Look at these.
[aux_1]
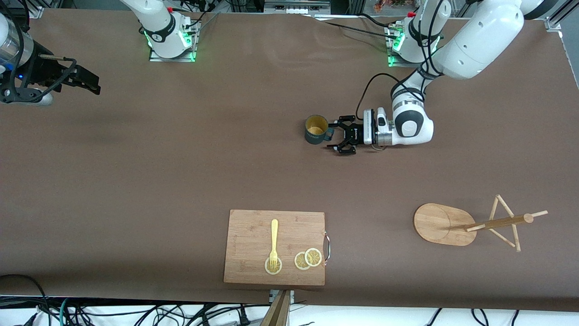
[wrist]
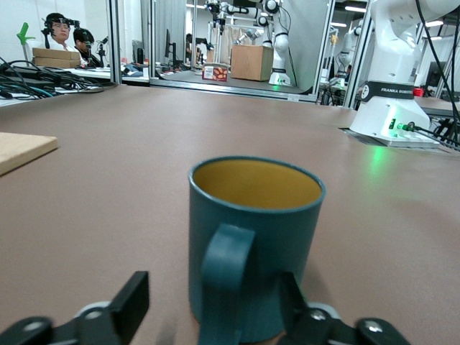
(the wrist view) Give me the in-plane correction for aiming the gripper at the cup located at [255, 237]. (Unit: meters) 0.02 meters to the right and 0.04 meters up.
